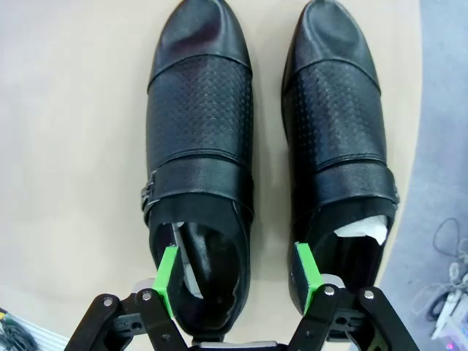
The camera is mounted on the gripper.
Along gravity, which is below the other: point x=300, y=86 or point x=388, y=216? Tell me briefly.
It's point x=300, y=86.
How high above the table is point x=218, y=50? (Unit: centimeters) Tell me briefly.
It's 4.0 cm up.
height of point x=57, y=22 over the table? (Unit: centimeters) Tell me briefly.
Its height is 0.0 cm.
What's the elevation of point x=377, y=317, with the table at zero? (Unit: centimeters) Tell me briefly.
It's 16.8 cm up.
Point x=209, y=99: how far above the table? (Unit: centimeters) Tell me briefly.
It's 5.9 cm up.
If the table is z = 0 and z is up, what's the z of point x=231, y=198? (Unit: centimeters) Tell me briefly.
It's 9.1 cm up.
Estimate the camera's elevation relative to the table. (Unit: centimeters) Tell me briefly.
It's 23.3 cm up.
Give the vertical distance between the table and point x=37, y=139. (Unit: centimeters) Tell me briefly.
It's 0.0 cm up.
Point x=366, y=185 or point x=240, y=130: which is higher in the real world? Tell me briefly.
It's point x=366, y=185.
